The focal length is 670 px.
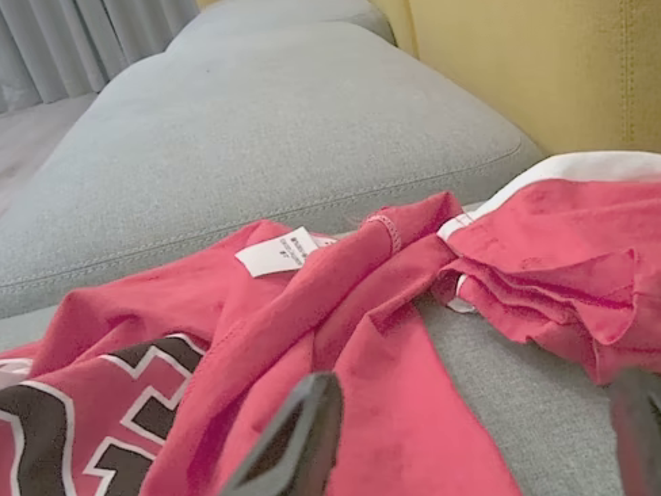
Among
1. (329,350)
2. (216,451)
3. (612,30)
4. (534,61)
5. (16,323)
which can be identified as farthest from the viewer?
(534,61)

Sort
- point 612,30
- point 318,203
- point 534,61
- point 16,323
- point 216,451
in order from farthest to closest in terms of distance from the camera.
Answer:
point 534,61, point 318,203, point 612,30, point 16,323, point 216,451

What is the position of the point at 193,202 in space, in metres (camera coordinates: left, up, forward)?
(0.118, 0.038, 0.638)

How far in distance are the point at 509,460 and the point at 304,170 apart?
0.464 meters

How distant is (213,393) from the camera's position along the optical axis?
0.220 m

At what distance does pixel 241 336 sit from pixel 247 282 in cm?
5.2

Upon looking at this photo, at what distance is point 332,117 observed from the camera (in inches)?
28.93

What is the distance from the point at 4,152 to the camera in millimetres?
2853

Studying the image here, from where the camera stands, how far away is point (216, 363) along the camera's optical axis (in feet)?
0.756

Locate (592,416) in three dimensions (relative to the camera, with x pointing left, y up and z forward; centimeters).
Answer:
(-9.0, -5.8, 21.5)

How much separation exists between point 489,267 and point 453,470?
0.095 meters

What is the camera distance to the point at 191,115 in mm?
849

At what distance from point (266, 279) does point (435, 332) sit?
75mm

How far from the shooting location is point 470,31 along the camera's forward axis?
0.967m

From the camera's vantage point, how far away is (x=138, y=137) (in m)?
0.814

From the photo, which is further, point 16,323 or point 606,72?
point 606,72

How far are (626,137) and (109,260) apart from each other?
455 mm

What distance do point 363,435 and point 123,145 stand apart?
25.27 inches

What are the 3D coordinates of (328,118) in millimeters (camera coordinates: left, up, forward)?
(-1, 133, 736)

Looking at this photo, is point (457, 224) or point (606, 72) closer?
point (457, 224)

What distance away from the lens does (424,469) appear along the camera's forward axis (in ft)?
0.660

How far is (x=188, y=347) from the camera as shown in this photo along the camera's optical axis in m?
0.262
